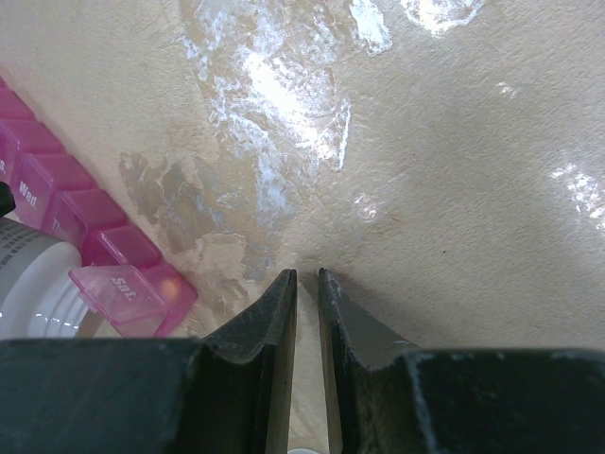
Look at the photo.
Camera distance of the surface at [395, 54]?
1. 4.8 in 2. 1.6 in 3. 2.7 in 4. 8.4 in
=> 1.
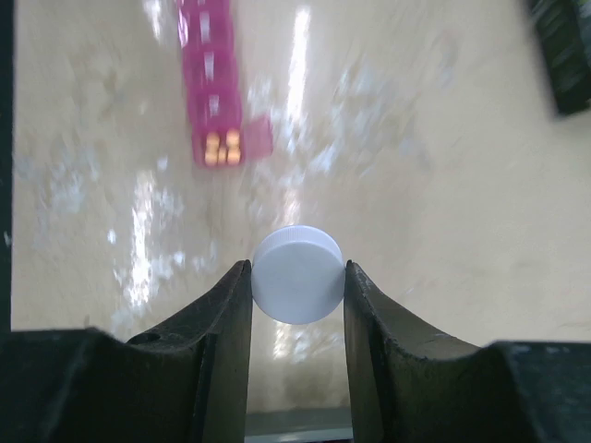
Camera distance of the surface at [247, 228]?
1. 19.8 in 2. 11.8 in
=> 2.
